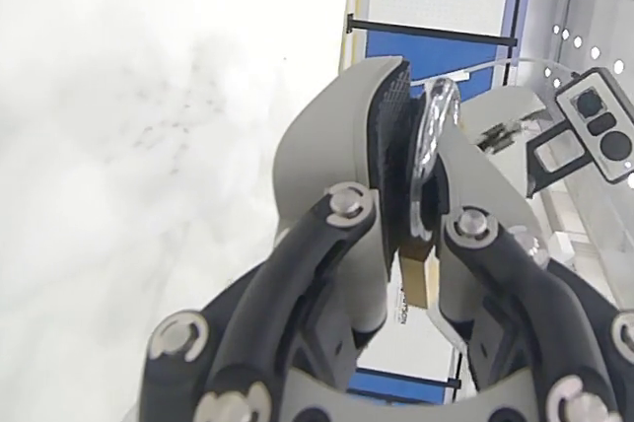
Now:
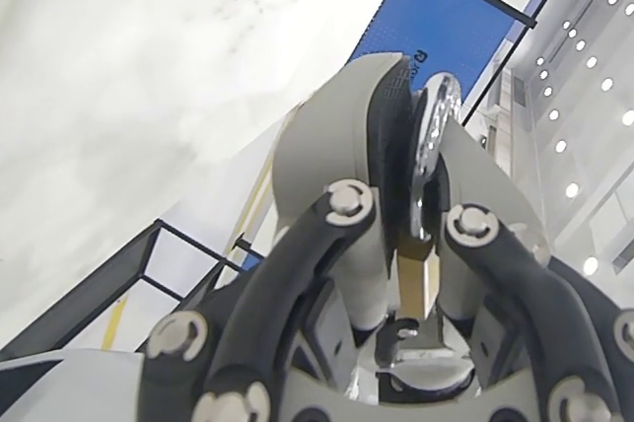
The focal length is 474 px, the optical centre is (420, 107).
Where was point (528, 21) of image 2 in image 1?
[509, 41]
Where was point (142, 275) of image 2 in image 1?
out of view
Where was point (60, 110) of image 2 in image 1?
[19, 252]
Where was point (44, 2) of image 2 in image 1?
out of view
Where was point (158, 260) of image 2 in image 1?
hidden
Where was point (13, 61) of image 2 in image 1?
out of view
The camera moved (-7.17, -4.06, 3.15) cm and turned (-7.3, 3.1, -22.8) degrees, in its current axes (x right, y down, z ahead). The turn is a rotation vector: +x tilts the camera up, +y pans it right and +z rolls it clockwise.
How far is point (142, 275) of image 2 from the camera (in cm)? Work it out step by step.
Match in image 1: out of view, so can't triangulate
Estimated depth ≈ 243.5 cm
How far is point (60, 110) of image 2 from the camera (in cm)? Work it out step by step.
Match in image 1: (19, 252)
Lens distortion: too large to triangulate
Estimated depth ≈ 17.6 cm
